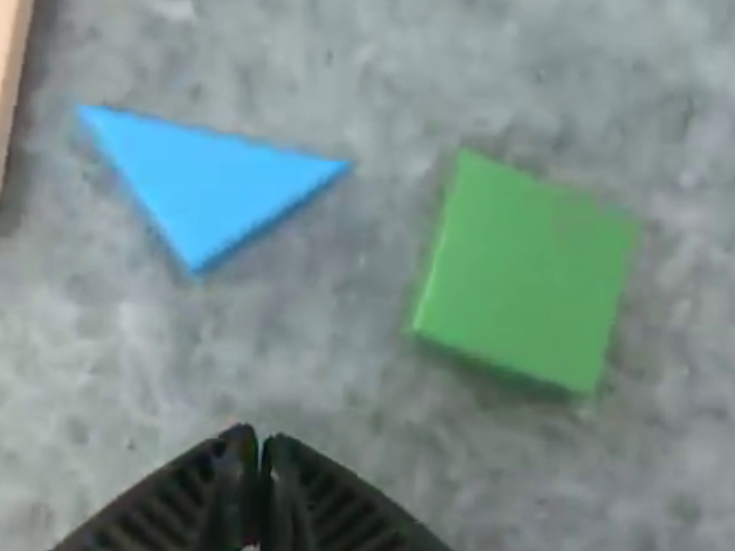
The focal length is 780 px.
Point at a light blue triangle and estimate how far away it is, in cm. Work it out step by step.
Location: (210, 187)
Edge pixels: (186, 264), (216, 132)
Apparent size = √((216 − 186)² + (264 − 132)²) = 135 px
Actual size ≈ 2.4 cm
Distance from the camera = focal length × actual size ÷ apparent size = 780 × 2.4 ÷ 135 = 13.9 cm
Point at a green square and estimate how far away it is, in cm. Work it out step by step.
Location: (531, 257)
Edge pixels: (436, 243), (617, 303)
Apparent size = √((617 − 436)² + (303 − 243)²) = 191 px
Actual size ≈ 3.5 cm
Distance from the camera = focal length × actual size ÷ apparent size = 780 × 3.5 ÷ 191 = 14.3 cm
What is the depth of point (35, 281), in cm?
13.5
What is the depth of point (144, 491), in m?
0.109
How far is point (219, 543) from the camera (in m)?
0.113
